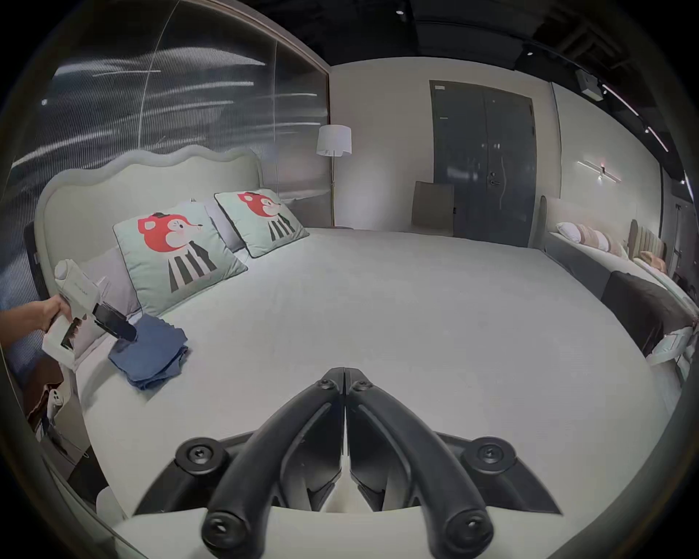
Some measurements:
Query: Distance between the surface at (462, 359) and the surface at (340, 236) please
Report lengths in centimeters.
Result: 94.6 centimeters
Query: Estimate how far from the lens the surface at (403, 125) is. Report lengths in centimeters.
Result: 208.1 centimeters
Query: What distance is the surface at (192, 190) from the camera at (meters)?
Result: 0.862 meters
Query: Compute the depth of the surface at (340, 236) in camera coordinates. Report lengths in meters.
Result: 1.139 meters
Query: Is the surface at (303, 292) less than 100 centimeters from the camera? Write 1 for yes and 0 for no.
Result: 1
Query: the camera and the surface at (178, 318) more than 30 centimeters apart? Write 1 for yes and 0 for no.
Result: 1
